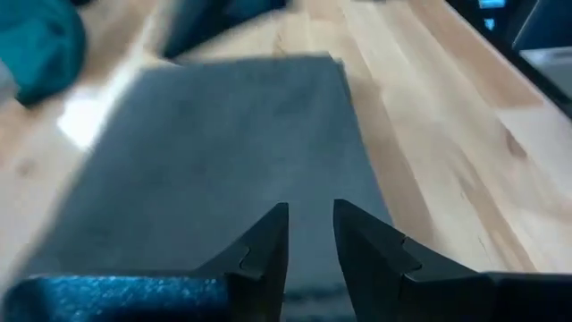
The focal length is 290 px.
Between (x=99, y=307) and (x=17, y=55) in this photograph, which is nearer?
(x=99, y=307)

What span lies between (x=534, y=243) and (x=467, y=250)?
0.040 metres

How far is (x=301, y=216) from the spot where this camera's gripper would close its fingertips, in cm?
6.6

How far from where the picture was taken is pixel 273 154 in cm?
20.7

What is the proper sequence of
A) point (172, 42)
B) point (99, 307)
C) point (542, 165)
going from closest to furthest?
point (99, 307), point (172, 42), point (542, 165)

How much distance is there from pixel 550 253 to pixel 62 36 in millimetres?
486

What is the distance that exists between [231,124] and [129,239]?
0.107m

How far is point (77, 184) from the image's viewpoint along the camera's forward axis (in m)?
0.196

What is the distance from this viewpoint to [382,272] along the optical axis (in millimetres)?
66

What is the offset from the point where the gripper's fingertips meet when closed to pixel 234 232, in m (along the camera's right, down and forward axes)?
(-0.042, 0.021, 0.060)

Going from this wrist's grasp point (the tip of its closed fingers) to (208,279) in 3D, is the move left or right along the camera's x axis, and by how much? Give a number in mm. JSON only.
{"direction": "left", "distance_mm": 19}

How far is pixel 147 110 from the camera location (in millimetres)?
242

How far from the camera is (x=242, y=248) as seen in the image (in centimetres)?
6.8

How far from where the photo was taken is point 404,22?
35.8 cm

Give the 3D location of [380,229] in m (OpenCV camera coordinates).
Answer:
(0.025, 0.018, 0.079)

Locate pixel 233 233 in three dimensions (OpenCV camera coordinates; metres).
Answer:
(-0.032, 0.041, 0.169)

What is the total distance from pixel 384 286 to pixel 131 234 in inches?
6.12

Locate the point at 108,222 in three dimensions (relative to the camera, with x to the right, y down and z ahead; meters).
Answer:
(-0.110, 0.036, 0.176)

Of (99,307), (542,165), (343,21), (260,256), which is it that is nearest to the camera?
(99,307)

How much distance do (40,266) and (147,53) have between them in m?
0.256

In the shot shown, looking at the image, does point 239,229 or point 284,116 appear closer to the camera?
point 239,229

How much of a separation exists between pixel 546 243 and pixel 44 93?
42.0 centimetres

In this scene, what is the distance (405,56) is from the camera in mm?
306

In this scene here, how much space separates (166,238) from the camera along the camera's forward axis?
16.7cm

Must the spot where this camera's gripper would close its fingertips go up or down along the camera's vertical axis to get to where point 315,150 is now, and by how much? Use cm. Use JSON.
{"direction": "up", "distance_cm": 2.8}

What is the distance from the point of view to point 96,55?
0.335m

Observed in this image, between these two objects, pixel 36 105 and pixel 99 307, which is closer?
pixel 99 307
